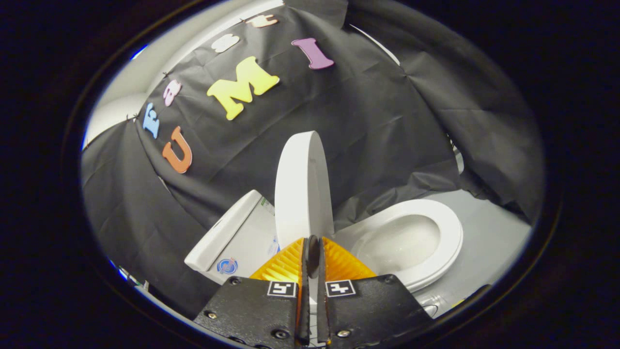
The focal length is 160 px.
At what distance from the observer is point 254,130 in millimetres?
847

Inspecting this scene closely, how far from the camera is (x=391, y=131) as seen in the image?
0.857 m

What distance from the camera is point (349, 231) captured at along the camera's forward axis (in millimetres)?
479

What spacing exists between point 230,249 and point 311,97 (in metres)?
0.900

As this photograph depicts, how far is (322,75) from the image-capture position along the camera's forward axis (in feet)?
2.420

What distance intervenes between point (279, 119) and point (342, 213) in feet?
2.819

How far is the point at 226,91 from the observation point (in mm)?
719

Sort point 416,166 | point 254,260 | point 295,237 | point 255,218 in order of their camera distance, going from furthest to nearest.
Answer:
point 416,166
point 255,218
point 254,260
point 295,237

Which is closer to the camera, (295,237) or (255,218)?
(295,237)

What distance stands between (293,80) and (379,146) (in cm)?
70.6

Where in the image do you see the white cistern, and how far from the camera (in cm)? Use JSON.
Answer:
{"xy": [227, 237], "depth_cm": 28.7}

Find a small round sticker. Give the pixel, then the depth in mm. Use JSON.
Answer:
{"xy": [226, 265], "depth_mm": 234}

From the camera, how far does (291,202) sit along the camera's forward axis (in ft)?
0.474

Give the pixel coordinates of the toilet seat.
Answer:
(448, 240)

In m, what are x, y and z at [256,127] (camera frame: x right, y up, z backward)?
(-0.345, 0.341, -0.841)

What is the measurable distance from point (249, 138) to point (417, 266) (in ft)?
3.372

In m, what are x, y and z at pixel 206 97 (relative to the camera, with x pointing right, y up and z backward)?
(-0.727, 0.616, -0.710)

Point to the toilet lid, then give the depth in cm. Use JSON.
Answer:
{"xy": [301, 186], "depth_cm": 14.9}

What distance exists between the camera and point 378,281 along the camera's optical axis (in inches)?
2.50

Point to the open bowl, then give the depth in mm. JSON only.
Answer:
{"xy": [397, 245], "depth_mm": 390}

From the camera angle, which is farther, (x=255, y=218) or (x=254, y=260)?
(x=255, y=218)

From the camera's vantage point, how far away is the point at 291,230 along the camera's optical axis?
0.454 ft
